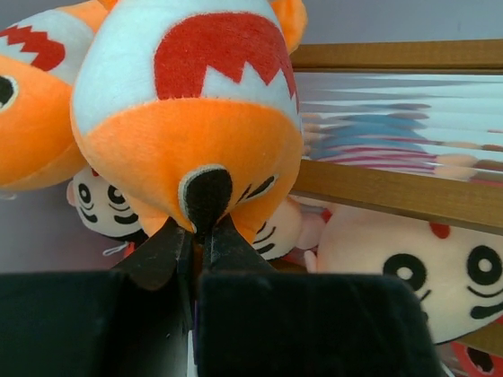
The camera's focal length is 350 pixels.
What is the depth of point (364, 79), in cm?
21.3
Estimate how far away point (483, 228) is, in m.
0.151
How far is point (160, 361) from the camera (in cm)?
6.1
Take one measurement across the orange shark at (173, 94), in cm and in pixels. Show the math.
Actual size ≈ 7.3 cm
Edge pixels: (74, 94), (296, 94)
Size in pixels = 296 − 74 = 222 px
